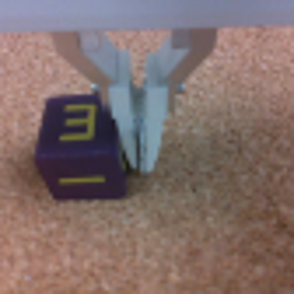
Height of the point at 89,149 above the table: 3 cm.
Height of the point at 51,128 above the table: 3 cm.
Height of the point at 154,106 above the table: 4 cm.
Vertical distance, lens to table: 15 cm.
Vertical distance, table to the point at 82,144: 3 cm.
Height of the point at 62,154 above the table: 3 cm.
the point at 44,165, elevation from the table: 2 cm.
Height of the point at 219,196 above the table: 0 cm.
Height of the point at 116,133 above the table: 3 cm.
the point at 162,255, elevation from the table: 0 cm.
